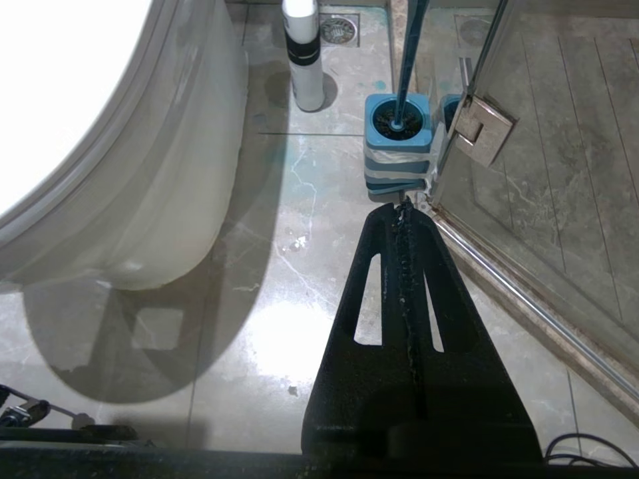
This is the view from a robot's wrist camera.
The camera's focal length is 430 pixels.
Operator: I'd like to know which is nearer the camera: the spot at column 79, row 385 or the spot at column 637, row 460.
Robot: The spot at column 637, row 460
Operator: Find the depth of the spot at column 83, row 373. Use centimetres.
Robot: 70 cm
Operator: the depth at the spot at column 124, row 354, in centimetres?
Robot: 71 cm
